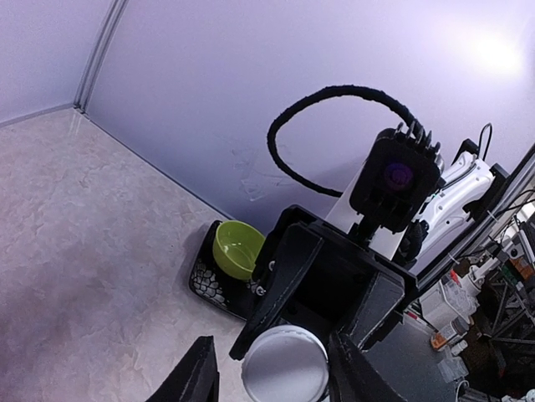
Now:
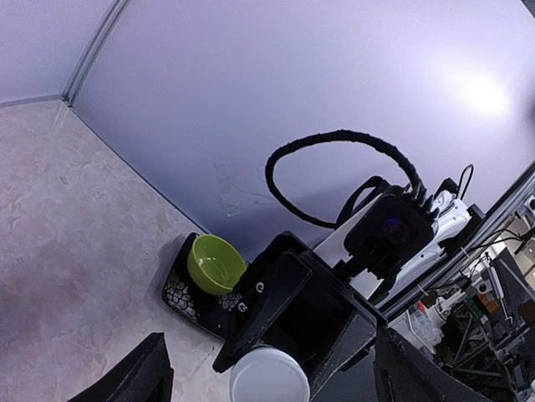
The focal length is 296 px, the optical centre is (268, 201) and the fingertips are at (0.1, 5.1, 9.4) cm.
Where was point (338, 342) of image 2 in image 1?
[361, 309]
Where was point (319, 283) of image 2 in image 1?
[335, 250]
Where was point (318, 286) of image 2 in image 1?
[334, 253]
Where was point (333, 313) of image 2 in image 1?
[355, 280]
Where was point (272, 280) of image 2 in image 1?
[281, 255]
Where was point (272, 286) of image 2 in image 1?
[281, 261]
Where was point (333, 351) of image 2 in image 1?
[358, 318]
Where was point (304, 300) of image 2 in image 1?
[322, 271]
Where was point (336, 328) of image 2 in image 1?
[359, 294]
